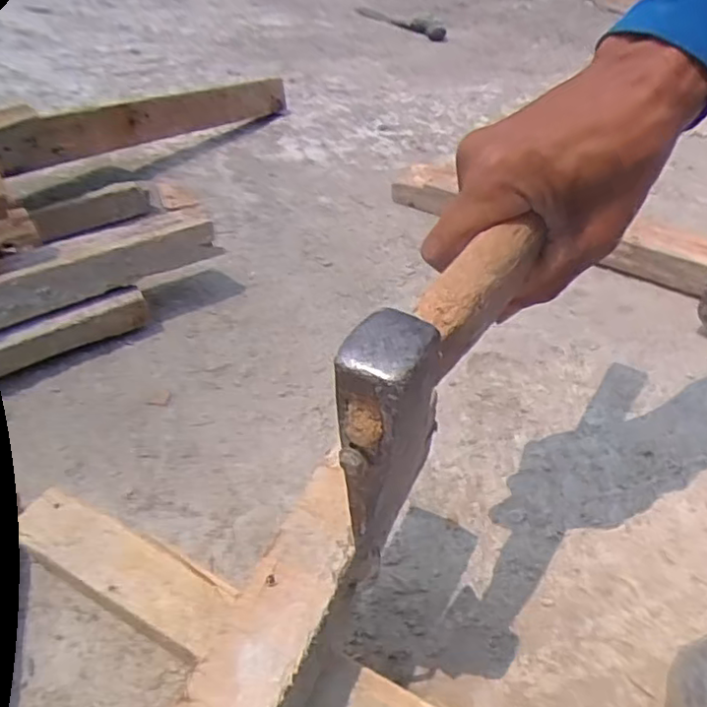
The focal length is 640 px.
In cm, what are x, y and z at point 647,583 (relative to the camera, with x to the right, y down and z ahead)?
(19.1, 14.9, 41.3)

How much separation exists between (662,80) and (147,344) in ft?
1.439

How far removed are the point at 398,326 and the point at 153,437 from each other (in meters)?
0.318

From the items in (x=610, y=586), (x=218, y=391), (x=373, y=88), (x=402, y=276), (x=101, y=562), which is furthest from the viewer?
(x=373, y=88)

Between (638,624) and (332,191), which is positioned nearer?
(638,624)

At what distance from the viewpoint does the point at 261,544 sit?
410 millimetres

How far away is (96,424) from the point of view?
0.480 metres

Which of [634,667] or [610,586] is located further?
[610,586]

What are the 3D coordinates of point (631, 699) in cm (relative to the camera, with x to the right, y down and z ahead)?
(15.5, 19.3, 35.5)

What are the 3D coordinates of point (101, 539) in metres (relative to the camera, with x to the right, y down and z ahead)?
(-0.135, 0.100, 0.343)

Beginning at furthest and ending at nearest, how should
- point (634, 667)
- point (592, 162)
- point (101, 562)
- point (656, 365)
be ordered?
point (656, 365) > point (634, 667) > point (101, 562) > point (592, 162)

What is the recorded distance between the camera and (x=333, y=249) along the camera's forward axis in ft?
2.336

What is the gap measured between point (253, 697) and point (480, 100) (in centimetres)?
113.6

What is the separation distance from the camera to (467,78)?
127.0 centimetres

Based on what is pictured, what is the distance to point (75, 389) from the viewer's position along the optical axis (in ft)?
1.668

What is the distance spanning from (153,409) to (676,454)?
414 mm

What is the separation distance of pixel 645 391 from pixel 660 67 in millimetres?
350

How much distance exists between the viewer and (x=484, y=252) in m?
0.264

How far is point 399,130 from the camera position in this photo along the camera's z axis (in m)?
1.004

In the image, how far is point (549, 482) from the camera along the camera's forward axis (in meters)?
0.476

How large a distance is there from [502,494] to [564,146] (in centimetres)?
27.1

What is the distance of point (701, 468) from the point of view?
0.494 meters

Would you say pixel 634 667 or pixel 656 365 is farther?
pixel 656 365
